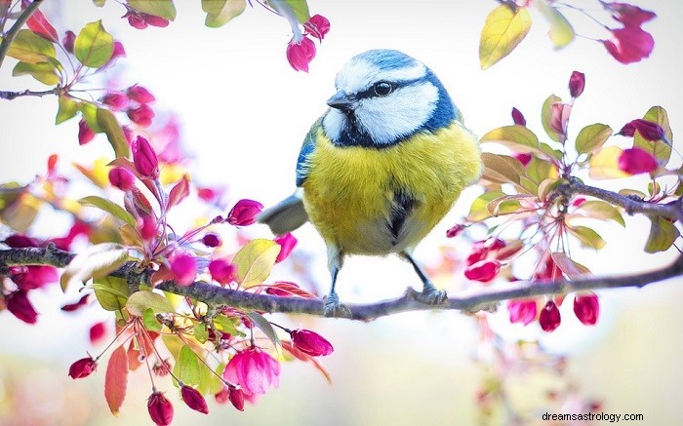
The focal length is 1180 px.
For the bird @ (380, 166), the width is 0.06 meters.
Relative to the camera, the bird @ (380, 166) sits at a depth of 0.41 meters.
